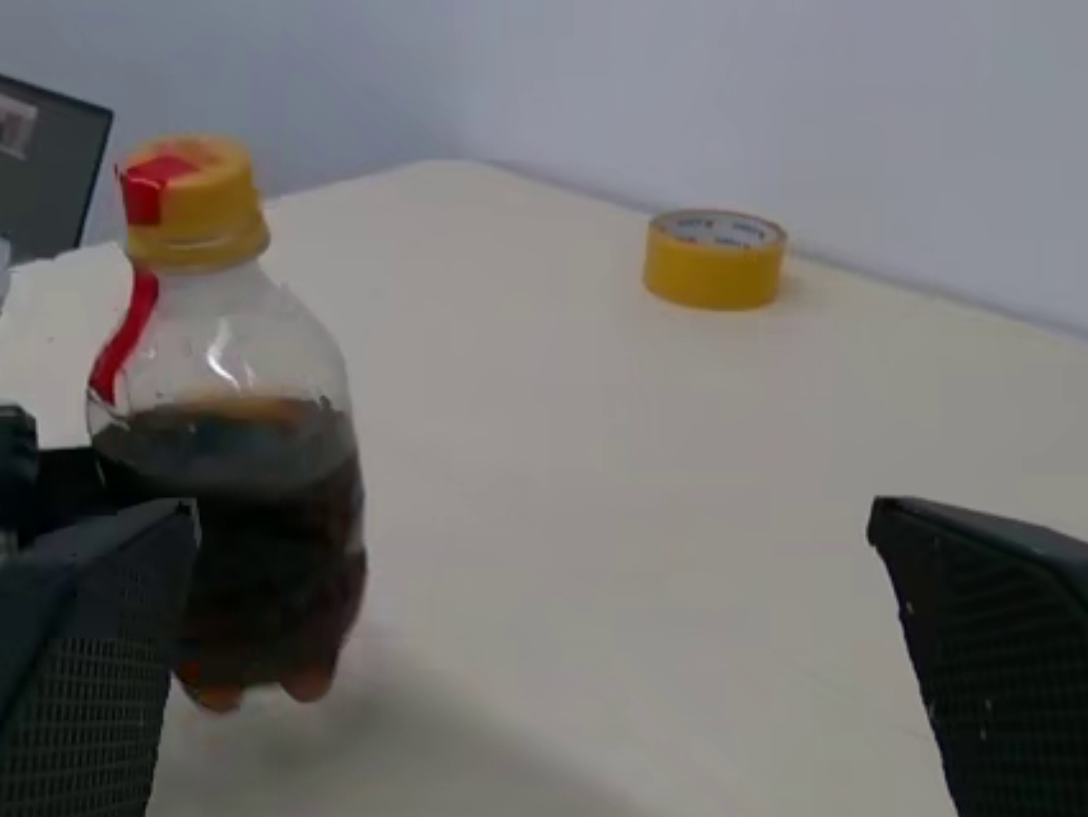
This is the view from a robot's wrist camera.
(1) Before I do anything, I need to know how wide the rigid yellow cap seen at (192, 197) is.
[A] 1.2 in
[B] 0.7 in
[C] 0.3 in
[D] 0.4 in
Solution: [A]
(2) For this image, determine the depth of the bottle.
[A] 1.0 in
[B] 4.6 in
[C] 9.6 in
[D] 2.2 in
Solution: [C]
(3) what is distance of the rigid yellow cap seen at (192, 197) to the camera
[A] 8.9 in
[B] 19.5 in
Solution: [A]
